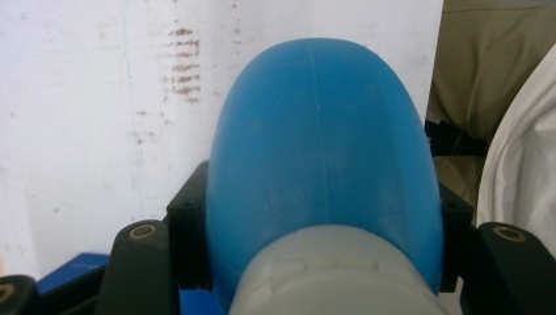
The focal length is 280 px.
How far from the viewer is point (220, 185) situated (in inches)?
2.94

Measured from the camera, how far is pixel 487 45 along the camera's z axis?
35.4 centimetres

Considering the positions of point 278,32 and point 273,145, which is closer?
point 273,145

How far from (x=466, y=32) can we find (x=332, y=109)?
1.295ft

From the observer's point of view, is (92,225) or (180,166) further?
(92,225)

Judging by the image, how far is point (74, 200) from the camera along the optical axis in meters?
0.34

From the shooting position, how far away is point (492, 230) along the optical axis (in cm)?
7.0

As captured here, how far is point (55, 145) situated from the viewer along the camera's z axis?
1.084 feet

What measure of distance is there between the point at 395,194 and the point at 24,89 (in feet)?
1.35

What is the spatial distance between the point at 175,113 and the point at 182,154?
0.148ft

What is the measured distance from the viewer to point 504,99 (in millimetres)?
371

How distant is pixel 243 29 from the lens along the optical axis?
28.1 cm

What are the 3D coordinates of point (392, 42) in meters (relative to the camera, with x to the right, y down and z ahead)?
(0.111, -0.110, 0.271)

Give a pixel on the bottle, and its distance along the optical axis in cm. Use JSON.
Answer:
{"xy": [324, 163], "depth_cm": 7.1}

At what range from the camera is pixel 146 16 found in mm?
288

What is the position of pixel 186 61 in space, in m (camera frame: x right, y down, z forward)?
(-0.093, -0.100, 0.293)

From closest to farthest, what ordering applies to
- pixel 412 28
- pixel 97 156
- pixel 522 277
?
pixel 522 277 < pixel 412 28 < pixel 97 156

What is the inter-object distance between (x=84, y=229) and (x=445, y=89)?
0.52m
